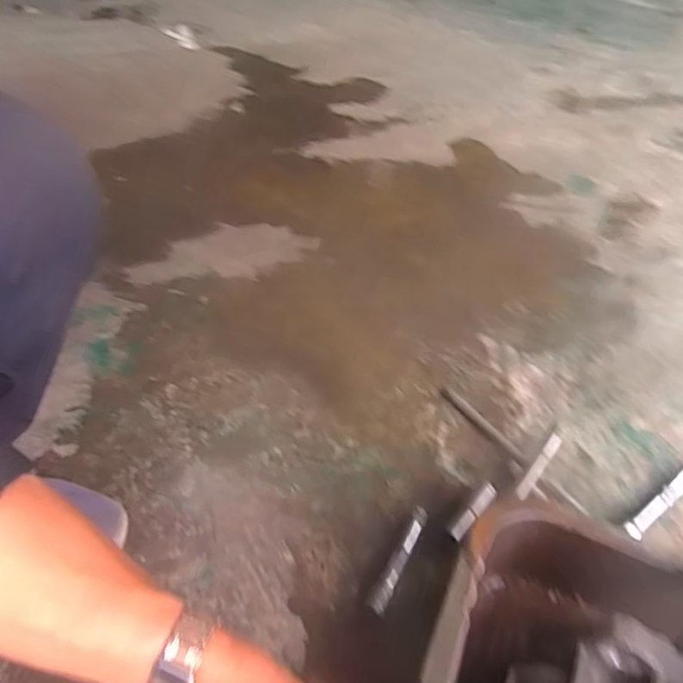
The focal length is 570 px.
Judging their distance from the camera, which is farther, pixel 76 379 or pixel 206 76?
pixel 206 76

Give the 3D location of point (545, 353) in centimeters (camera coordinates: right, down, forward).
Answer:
(29.1, 1.7, 81.7)

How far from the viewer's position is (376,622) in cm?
51.5

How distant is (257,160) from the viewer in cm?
124.5

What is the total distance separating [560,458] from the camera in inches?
26.71

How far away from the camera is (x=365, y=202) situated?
111.7 centimetres

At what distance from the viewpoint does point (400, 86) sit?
5.507ft

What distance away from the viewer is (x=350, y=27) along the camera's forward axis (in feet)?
6.839

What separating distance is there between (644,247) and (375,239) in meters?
0.510

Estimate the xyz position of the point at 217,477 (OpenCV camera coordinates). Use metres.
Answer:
(-0.136, 0.149, 0.628)

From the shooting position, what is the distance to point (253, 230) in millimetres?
1010

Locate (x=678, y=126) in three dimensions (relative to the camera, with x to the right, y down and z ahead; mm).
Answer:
(908, -579, 1547)

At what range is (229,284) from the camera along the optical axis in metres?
0.898

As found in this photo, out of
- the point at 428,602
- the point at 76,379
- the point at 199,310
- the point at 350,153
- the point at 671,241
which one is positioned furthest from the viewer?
the point at 350,153

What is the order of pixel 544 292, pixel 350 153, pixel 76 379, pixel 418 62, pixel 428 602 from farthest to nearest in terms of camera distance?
pixel 418 62, pixel 350 153, pixel 544 292, pixel 76 379, pixel 428 602

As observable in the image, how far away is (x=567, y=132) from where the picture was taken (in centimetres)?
148.0

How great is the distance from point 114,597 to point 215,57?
5.746 feet

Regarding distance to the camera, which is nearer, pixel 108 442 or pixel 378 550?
pixel 378 550

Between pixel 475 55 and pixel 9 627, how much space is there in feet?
6.931

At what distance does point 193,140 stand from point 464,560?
1.122m

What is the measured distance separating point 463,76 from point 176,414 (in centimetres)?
151.4

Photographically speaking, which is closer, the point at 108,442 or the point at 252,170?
the point at 108,442

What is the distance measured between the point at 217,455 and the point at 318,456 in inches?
4.54
